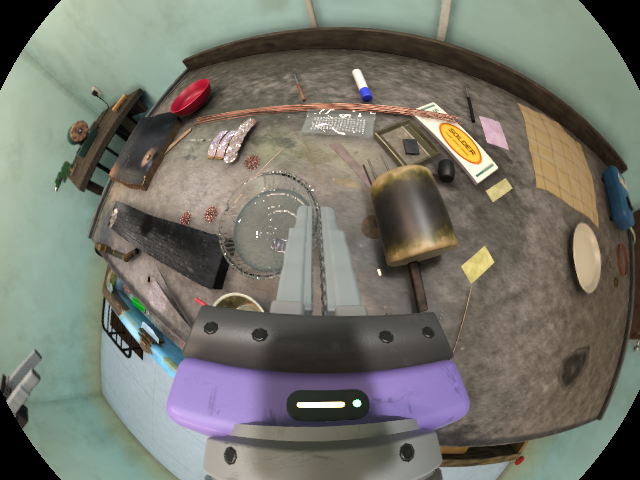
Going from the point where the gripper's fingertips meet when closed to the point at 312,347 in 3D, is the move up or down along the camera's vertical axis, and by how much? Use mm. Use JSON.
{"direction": "down", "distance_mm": 48}

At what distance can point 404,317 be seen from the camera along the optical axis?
2.50 inches

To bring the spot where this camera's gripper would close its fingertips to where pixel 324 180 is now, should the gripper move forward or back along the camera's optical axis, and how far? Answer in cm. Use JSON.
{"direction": "forward", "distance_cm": 6.1}

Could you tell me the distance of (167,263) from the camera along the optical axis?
22.1 centimetres

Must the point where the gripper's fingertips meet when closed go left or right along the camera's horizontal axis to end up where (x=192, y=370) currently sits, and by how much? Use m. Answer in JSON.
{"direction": "left", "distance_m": 0.029}

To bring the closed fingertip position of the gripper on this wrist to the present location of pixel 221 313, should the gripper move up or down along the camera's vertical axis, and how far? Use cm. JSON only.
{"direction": "down", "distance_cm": 4.2}

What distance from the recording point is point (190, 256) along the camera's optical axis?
0.215m

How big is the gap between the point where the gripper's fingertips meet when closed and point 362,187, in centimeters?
7.9

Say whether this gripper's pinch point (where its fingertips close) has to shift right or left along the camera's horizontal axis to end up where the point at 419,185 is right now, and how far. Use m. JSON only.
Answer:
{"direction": "right", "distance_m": 0.078}

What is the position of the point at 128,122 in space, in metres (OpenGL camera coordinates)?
(-1.002, 0.615, -0.666)

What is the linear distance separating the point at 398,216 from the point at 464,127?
0.208 metres

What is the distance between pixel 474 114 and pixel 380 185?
0.237m

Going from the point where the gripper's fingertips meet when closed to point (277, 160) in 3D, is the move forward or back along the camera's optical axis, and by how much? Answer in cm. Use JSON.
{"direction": "forward", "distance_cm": 8.0}

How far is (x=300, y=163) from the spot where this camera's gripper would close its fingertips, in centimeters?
10.4

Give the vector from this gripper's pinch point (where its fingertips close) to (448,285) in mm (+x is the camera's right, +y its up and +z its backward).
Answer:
(128, -63, -10)

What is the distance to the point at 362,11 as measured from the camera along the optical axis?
0.222 meters

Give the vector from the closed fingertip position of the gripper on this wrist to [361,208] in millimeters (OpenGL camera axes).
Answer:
(46, 13, -45)

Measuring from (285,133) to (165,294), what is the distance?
10.62 inches

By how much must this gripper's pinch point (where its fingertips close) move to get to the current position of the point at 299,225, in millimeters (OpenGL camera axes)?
(-9, -10, 35)

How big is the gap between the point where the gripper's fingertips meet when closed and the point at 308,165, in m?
0.098
